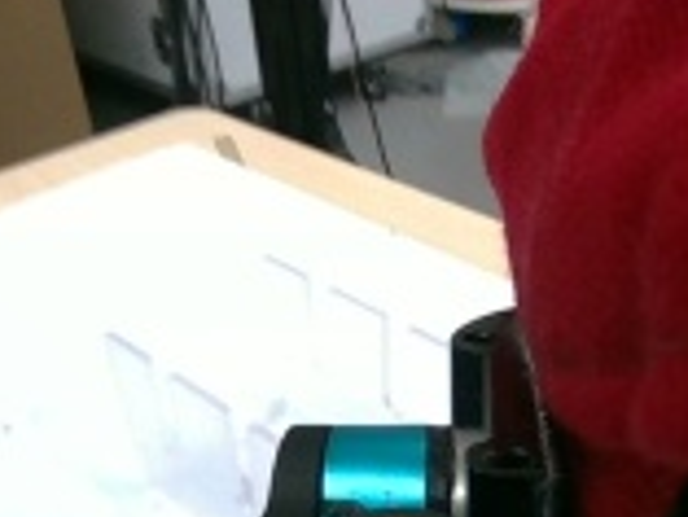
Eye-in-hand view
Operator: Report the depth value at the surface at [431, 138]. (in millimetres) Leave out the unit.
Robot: 2212
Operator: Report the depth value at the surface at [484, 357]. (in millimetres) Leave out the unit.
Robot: 94
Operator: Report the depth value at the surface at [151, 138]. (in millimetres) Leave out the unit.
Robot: 691
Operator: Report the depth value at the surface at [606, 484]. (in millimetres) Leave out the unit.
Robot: 74
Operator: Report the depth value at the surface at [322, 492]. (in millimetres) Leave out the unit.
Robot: 87
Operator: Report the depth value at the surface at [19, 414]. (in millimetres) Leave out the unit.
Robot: 399
